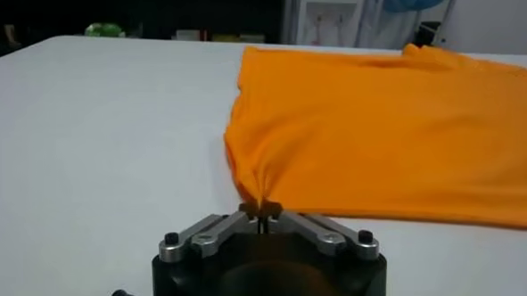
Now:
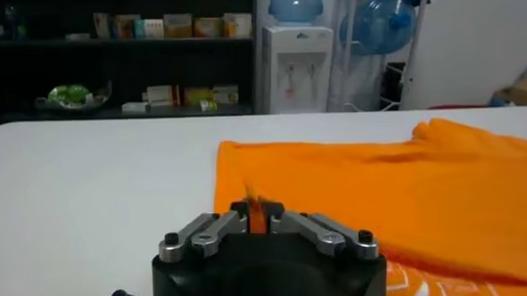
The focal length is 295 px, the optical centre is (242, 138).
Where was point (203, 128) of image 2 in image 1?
[228, 51]
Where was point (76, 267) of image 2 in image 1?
[125, 123]
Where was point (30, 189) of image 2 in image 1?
[85, 79]
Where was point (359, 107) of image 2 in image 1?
hidden
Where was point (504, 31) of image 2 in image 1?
out of view
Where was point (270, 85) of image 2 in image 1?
[296, 34]
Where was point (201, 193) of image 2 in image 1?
[222, 91]
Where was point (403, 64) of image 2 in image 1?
[438, 24]
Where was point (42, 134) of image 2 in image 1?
[89, 46]
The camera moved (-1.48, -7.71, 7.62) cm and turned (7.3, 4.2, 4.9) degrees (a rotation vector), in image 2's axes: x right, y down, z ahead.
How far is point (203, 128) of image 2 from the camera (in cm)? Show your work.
In image 1: (228, 51)
Lens distortion: small
With the camera's turn undone = (228, 51) rotated by (-7.3, -4.2, -4.9) degrees = (201, 92)
Shift in y = 92 - 128 = -36 px
Pixels from centre = 92 - 138 = -46 px
Depth = (focal length × move down - pixels from centre × move ahead) / shift = (295 × (-7.71) - (-46) × 7.62) / (-36) = (-2274.45 - (-350.52)) / (-36) = -1923.93 / (-36) = 53.4 cm
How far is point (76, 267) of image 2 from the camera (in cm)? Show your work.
In image 1: (125, 123)
Lens distortion: small
With the camera's turn undone = (125, 123) rotated by (-7.3, -4.2, -4.9) degrees = (99, 172)
Shift in y = 172 - 267 = -95 px
Pixels from centre = 172 - 138 = 34 px
Depth = (focal length × move down - pixels from centre × move ahead) / shift = (295 × (-7.71) - 34 × 7.62) / (-95) = (-2274.45 - 259.08) / (-95) = -2533.53 / (-95) = 26.7 cm
